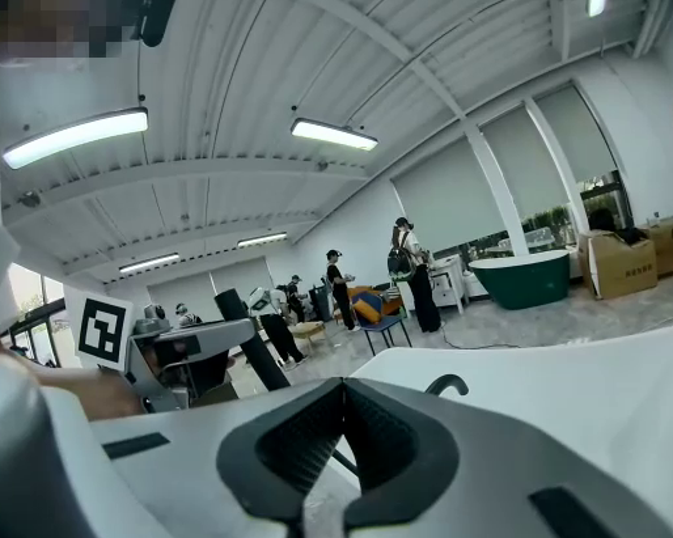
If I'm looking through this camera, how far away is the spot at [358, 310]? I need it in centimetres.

220.2cm

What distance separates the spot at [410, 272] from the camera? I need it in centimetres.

210.9cm

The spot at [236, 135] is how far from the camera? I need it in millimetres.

1691mm

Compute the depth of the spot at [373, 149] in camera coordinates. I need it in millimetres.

2807mm

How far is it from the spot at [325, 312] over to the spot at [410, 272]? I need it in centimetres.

299.0cm

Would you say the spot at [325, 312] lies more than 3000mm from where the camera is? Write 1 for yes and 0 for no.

1

